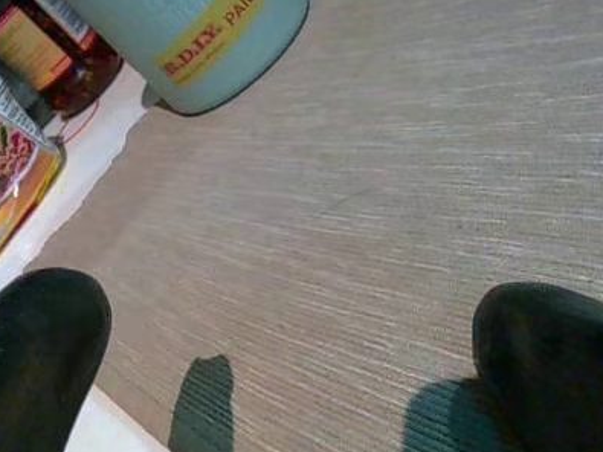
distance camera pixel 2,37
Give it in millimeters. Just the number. 363
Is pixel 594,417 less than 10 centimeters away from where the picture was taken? yep
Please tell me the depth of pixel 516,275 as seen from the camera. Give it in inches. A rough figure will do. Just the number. 5
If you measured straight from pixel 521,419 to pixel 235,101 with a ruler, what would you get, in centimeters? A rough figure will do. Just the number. 18
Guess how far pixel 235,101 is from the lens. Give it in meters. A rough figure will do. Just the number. 0.25
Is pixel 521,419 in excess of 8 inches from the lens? nope
